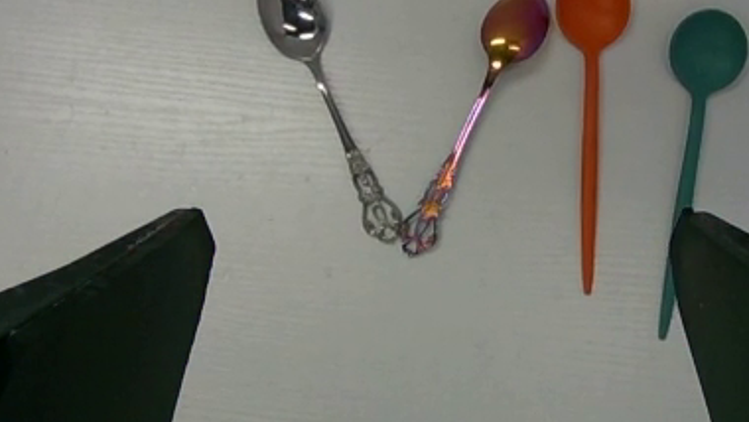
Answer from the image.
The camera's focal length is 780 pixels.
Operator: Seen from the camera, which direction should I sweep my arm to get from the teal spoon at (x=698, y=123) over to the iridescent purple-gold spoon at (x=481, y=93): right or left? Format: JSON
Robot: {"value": "left"}
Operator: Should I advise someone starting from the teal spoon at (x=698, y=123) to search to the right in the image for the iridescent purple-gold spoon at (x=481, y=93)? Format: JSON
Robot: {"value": "no"}
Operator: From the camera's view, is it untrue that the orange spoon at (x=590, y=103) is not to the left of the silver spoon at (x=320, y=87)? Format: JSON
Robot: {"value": "no"}
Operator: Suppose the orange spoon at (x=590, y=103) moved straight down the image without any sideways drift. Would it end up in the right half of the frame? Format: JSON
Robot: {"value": "yes"}
